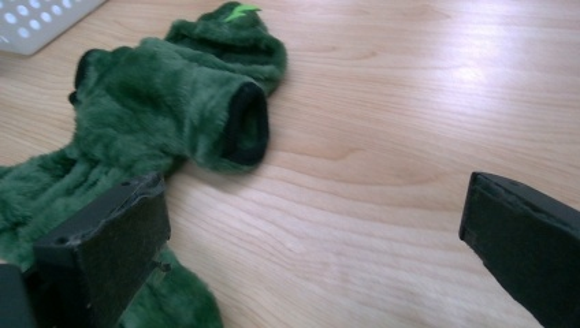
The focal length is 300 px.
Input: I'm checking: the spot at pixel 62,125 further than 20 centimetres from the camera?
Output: yes
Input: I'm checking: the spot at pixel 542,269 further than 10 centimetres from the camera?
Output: no
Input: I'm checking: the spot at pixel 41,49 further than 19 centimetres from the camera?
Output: yes
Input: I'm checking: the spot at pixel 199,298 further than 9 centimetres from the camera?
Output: yes
